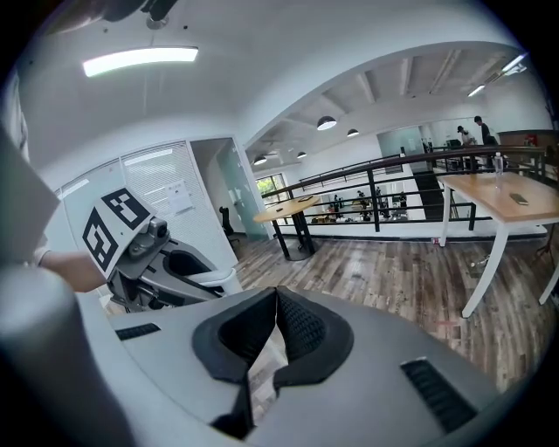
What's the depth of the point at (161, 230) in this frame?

approximately 0.14 metres

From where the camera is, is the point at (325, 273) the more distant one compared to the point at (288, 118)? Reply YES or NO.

NO

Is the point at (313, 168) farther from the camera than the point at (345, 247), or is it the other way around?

the point at (313, 168)

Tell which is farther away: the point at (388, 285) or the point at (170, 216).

the point at (170, 216)

